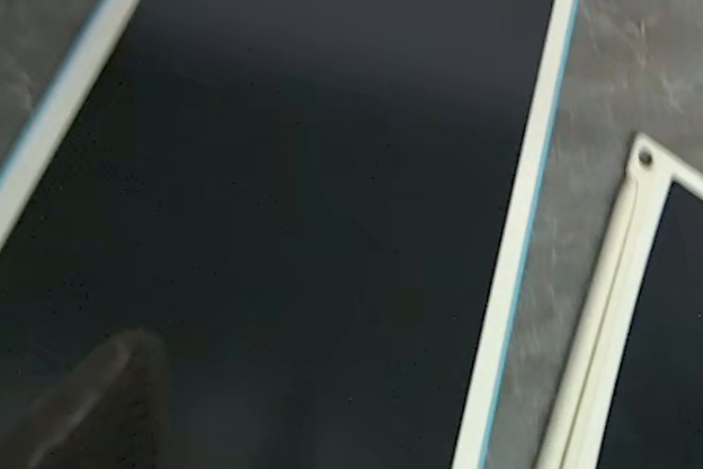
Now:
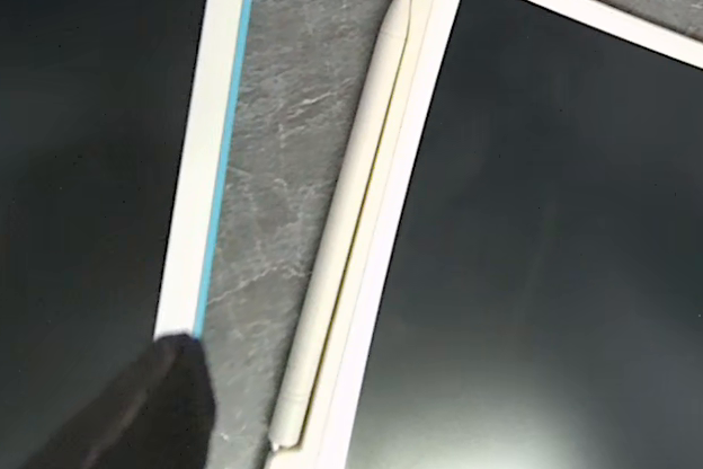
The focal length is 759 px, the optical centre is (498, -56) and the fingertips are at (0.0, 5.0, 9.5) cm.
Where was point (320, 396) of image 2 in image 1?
[569, 457]
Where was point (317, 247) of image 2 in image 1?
[570, 344]
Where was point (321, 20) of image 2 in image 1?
[581, 186]
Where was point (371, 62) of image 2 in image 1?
[610, 221]
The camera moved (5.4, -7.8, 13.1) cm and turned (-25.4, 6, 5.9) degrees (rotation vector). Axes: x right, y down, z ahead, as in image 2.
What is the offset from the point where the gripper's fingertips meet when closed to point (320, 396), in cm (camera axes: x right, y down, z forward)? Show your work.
In image 1: (569, 457)
Lens distortion: small
Without the rotation = (569, 457) rotated by (25.4, -6, -5.9) degrees = (511, 54)
Parallax in y = 54 − 396 = -342 px
Pixels from centre = 54 − (-56) = 110 px
Depth = (focal length × move down − pixels from centre × move ahead) ÷ parallax = (759 × (-7.8) − 110 × 13.1) ÷ (-342) = (-5920.2 − 1441) ÷ (-342) = -7361.2 ÷ (-342) = 21.5 cm
Right of the camera ≈ -5.1 cm
Down from the camera ≈ 12.0 cm
From the fingertips = (right, down, depth) − fingertips = (-5.1, 12.0, 21.5) − (0.0, 5.0, 9.5) = (-5.1, 7.0, 12.0) cm
Between the fingers? no
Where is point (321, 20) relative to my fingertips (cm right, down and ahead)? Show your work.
In image 1: (581, 186)
Lens distortion: small
Without the rotation = (581, 186) rotated by (25.4, -6, -5.9) degrees = (505, -164)
Parallax in x = 505 − 321 = 184 px
Pixels from centre = 505 − 498 = 7 px
Depth = (focal length × move right − pixels from centre × move ahead) ÷ parallax = (759 × 5.4 − 7 × 13.1) ÷ 184 = (4098.6 − 91.7) ÷ 184 = 4006.9 ÷ 184 = 21.8 cm
Right of the camera ≈ -5.1 cm
Down from the camera ≈ 2.0 cm
From the fingertips = (right, down, depth) − fingertips = (-5.1, 2.0, 21.8) − (0.0, 5.0, 9.5) = (-5.1, -3.0, 12.3) cm
Between the fingers? no
